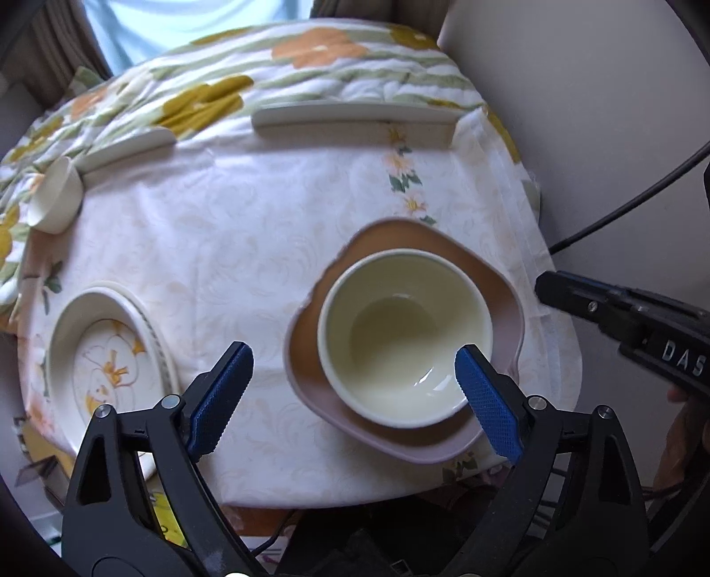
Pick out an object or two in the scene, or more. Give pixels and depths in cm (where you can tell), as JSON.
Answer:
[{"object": "cream bowl", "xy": [404, 337], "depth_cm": 18.7}, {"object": "small bowl", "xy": [53, 200]}, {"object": "pink plate", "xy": [510, 306], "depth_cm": 17.4}]

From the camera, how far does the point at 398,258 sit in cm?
16.8

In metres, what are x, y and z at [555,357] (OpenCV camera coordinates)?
(0.192, 0.082, 0.201)

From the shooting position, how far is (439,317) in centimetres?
18.4

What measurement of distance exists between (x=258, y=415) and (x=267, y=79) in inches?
29.49

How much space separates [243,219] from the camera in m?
0.240

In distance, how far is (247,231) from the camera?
237mm

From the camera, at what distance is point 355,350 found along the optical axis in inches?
7.01

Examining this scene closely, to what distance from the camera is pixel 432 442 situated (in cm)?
14.4

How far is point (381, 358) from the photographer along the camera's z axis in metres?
0.181

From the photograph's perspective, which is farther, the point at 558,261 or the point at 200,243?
the point at 558,261

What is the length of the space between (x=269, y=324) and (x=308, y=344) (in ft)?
0.236

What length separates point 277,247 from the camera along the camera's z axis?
0.235 meters

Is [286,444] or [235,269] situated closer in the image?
[286,444]

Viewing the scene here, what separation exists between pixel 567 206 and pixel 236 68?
100.0 cm

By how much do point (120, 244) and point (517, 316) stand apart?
381mm

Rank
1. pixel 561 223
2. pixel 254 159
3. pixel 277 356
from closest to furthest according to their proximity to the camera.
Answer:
1. pixel 277 356
2. pixel 254 159
3. pixel 561 223

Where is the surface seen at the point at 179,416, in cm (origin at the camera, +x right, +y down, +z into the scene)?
(-5.4, 4.4, 6.2)
